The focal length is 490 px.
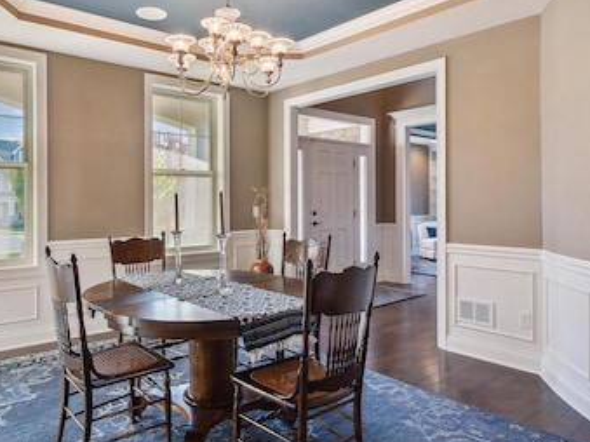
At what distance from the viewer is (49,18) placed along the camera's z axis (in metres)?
3.55

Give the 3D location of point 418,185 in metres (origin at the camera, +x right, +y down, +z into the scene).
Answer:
(2.55, -0.81, 10.77)

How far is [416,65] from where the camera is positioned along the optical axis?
4.38 meters

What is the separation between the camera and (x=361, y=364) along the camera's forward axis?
7.79 feet

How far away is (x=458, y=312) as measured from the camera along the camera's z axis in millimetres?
4338

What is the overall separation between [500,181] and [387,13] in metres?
1.59

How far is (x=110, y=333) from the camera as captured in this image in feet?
14.9

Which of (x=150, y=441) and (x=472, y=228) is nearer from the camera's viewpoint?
(x=150, y=441)

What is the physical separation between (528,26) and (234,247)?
3.61 meters

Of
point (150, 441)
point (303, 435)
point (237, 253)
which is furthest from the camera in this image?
point (237, 253)

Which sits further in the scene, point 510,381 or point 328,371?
point 510,381

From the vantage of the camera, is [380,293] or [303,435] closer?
[303,435]

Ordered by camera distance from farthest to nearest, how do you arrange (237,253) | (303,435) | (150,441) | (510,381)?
1. (237,253)
2. (510,381)
3. (150,441)
4. (303,435)

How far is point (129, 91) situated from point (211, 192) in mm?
1459

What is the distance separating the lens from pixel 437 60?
13.9 feet

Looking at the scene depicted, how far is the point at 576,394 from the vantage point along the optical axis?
3.30 metres

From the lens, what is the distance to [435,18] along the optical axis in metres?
3.72

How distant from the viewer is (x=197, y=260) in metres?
5.30

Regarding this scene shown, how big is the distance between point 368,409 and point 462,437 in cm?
53

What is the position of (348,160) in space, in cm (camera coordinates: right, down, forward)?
(73, -87, 704)

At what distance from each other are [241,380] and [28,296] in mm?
2669

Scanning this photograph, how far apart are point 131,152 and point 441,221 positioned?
2930mm

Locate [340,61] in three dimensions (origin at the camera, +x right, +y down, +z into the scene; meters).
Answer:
(0.43, -1.58, 4.79)
